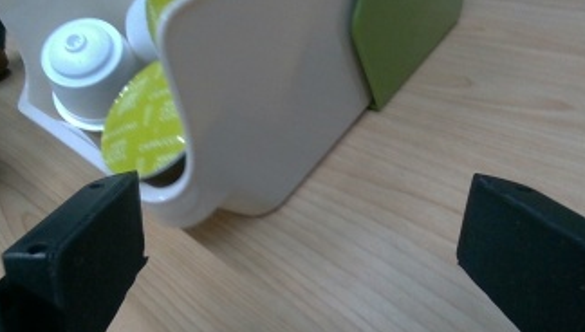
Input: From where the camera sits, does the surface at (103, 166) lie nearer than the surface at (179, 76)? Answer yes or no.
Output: No
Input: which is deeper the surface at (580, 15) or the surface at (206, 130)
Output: surface at (580, 15)
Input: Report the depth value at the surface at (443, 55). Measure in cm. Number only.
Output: 26.8
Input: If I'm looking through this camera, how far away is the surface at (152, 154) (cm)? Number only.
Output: 13.1
